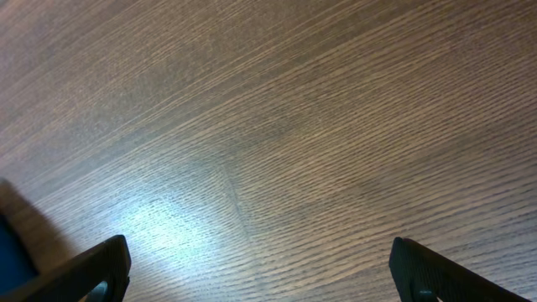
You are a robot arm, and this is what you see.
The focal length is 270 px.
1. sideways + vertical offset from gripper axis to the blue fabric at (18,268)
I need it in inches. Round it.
Left: 9 inches, then down: 5 inches
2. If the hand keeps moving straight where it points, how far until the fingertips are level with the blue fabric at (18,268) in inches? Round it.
Around 4 inches
